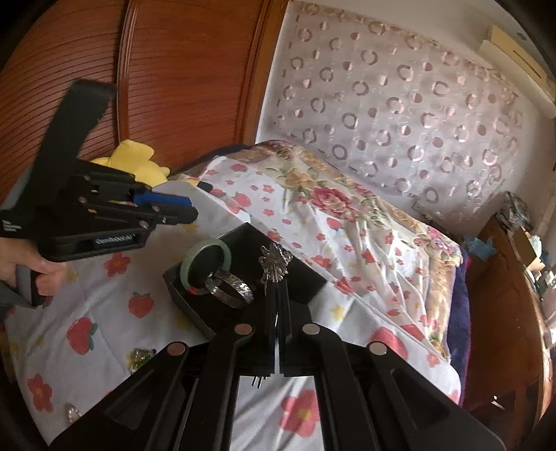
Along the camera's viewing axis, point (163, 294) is 23 centimetres out.
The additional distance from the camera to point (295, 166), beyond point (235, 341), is 103 centimetres.
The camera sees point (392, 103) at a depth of 131 centimetres.
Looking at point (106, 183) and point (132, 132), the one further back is point (132, 132).
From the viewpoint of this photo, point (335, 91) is 150 centimetres away.
